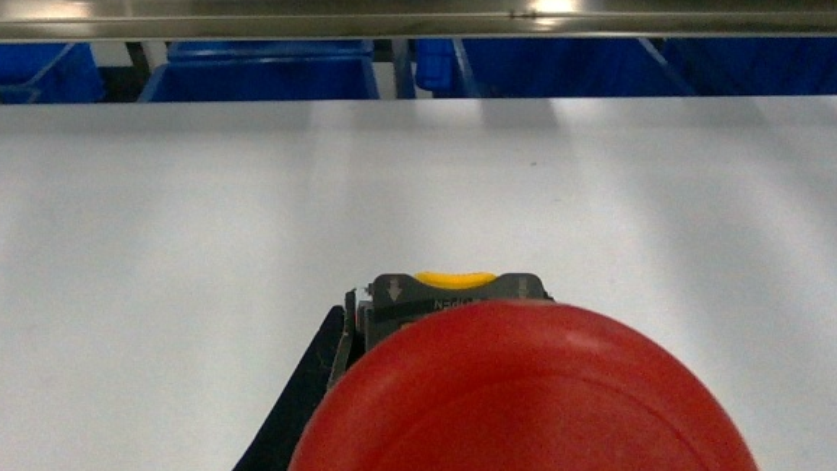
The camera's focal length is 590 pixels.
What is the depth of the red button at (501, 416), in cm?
6.5
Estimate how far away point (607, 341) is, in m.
0.066
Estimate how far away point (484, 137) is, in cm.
42.8
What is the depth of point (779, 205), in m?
0.387
